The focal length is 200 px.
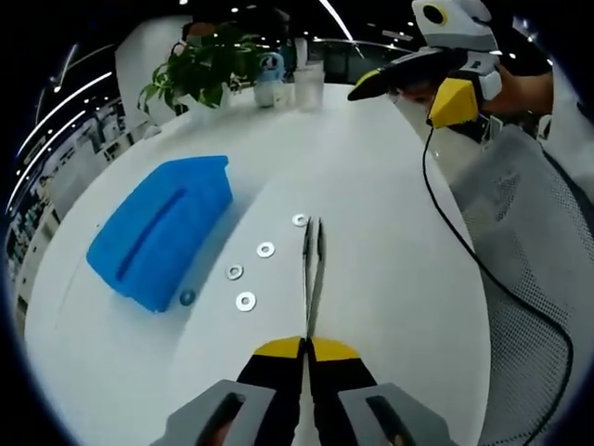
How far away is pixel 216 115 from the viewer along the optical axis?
48.1cm

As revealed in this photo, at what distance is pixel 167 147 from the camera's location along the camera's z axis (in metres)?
0.41

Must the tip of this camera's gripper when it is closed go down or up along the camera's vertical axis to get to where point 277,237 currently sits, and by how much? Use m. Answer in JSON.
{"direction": "up", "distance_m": 0.060}

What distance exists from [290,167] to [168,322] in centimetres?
24.5

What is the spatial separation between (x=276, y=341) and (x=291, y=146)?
0.31 metres

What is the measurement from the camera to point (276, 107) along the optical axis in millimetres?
514

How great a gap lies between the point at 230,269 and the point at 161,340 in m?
0.10

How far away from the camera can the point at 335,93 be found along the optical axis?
73.1 centimetres

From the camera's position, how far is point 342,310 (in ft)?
0.46

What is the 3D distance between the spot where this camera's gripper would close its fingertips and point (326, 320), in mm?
23

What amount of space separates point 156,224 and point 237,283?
157mm

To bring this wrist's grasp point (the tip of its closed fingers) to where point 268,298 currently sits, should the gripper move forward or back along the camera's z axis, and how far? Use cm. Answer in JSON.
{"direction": "forward", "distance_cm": 3.3}

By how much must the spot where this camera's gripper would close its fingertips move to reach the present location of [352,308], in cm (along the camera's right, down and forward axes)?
(3.1, -0.5, 2.6)

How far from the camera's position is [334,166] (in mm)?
267

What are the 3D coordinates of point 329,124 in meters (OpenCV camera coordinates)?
(0.050, -0.263, 0.395)

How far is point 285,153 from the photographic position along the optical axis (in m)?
0.30

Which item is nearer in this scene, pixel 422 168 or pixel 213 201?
pixel 213 201

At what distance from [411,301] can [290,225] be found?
0.14m

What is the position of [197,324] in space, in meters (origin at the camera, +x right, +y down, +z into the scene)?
(-0.090, 0.070, 0.132)

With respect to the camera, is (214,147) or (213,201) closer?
(213,201)

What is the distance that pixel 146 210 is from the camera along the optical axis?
0.618ft

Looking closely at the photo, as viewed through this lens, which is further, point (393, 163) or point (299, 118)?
point (299, 118)

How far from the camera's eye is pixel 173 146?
1.318ft

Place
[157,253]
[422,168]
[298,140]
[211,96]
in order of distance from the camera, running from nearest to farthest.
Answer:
1. [157,253]
2. [422,168]
3. [298,140]
4. [211,96]

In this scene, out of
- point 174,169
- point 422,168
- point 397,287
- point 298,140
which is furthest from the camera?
point 298,140

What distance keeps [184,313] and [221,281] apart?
0.153 ft

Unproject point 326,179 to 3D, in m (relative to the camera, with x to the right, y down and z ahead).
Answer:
(0.025, -0.077, 0.246)
